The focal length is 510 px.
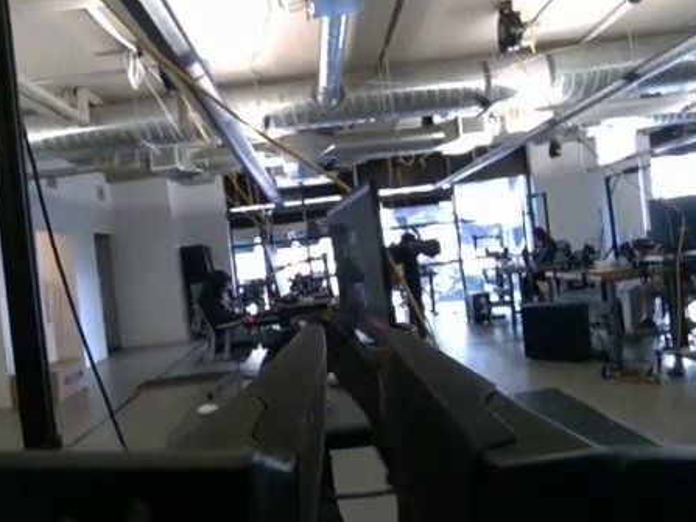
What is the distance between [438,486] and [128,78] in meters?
4.608

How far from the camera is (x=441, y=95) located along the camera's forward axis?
15.286 feet

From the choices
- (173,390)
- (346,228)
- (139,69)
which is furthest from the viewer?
(173,390)

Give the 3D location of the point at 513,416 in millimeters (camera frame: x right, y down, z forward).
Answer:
(21, 20, 67)

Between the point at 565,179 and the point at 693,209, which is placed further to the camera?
the point at 565,179

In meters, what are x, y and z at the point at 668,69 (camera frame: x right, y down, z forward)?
(2.821, -1.692, 4.621)

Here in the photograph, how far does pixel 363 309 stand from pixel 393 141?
469.6 cm

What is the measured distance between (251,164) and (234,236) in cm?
96.4

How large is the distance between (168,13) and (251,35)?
1630 millimetres

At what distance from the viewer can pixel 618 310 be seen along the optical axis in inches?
196.88

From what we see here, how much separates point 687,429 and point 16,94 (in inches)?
156.08

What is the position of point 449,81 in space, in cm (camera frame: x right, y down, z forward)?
(89.9, -160.7, 458.8)

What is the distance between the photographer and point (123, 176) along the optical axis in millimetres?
6074

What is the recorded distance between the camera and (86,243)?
583.0 centimetres

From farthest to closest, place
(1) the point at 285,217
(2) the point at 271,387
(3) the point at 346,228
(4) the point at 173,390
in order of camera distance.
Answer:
(1) the point at 285,217 → (4) the point at 173,390 → (3) the point at 346,228 → (2) the point at 271,387

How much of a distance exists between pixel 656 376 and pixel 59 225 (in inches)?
248.37

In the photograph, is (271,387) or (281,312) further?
(281,312)

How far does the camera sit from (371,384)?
20.83 inches

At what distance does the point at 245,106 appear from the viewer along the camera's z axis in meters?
4.432

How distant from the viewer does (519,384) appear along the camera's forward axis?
459.8 cm

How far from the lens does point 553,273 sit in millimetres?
5561

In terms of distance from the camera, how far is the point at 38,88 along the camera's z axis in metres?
3.821

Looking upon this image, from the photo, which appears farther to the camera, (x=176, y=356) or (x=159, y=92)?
(x=176, y=356)
